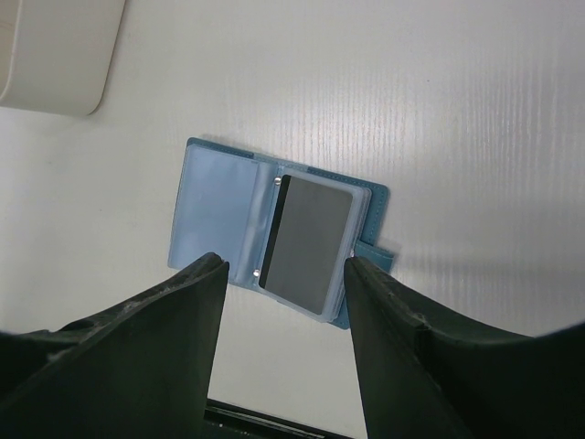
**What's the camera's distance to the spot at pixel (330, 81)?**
243 millimetres, roughly.

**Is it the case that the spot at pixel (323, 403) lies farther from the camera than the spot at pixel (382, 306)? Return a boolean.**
true

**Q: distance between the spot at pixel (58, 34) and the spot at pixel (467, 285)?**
I get 340 millimetres.

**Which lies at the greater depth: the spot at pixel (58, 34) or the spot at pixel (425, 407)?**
The spot at pixel (58, 34), it's more distant.

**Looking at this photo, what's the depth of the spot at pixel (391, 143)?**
About 231 millimetres from the camera.

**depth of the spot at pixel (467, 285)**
220 millimetres or so.

